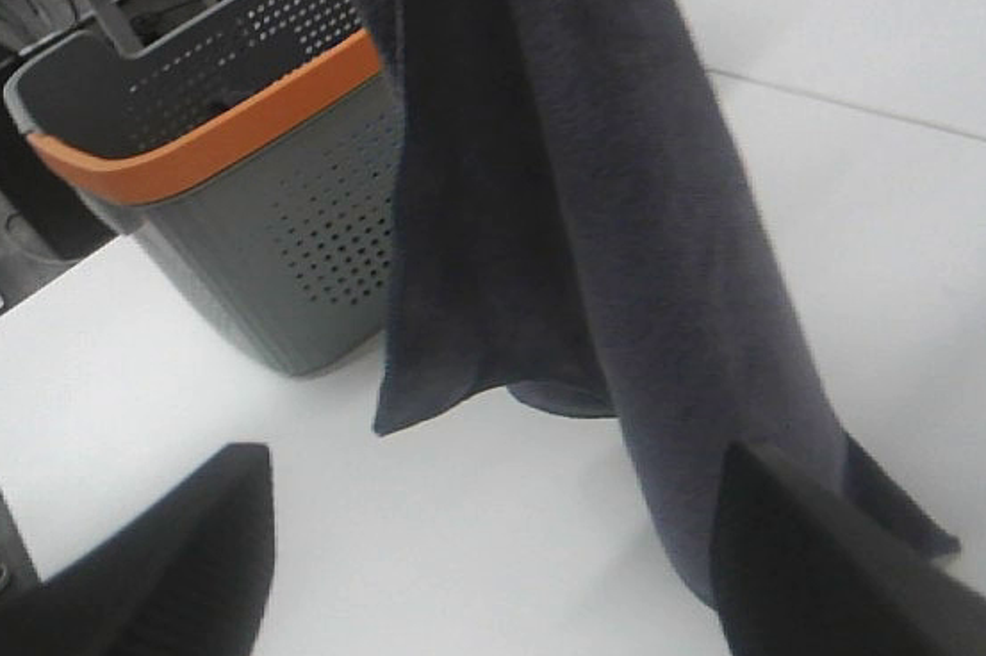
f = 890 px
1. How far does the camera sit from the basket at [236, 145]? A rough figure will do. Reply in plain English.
That's 482 millimeters.
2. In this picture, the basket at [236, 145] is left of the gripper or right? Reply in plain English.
It's left for the basket at [236, 145].
